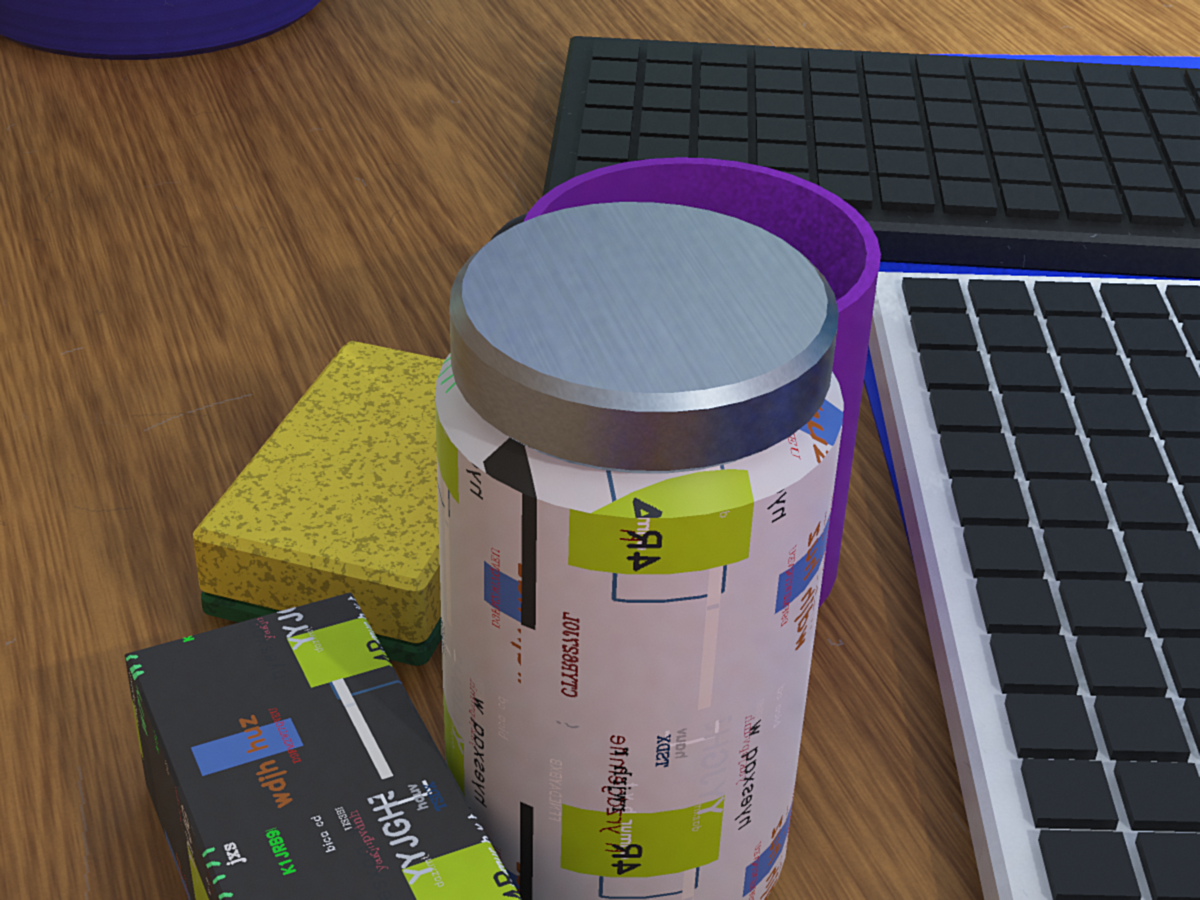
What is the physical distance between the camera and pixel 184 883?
0.36 meters

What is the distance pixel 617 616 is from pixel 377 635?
13.3cm

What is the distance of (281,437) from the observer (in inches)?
17.42

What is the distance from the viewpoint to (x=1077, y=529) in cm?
43.4

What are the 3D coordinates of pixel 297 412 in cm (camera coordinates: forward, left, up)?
(45.1, 7.4, 0.9)

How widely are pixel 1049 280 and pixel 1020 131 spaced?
9.1 cm

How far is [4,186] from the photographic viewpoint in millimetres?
591

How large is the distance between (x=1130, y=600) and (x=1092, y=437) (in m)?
0.06

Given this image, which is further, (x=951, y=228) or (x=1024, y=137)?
(x=1024, y=137)

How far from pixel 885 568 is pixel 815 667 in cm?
4.1

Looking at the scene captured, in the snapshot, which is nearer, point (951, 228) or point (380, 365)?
point (380, 365)

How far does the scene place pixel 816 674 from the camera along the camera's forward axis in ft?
1.37

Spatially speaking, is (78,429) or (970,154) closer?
(78,429)

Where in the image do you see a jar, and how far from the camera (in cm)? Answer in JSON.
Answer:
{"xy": [634, 546], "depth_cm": 28.5}

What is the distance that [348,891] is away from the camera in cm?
31.5

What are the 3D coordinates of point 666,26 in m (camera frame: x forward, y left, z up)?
(0.710, -0.026, 0.164)

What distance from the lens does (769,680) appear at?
31.4cm

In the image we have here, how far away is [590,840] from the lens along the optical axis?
1.066 feet
